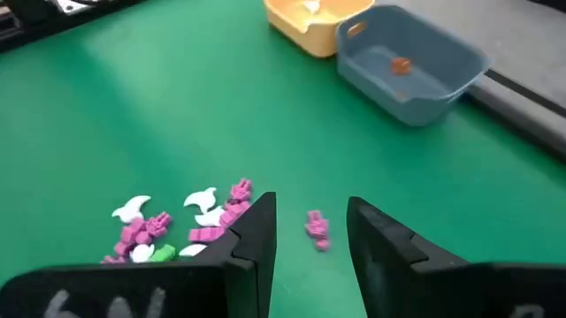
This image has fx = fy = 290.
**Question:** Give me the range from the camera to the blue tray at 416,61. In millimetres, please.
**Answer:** About 348 millimetres

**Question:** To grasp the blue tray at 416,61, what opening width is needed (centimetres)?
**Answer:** About 11.2 centimetres

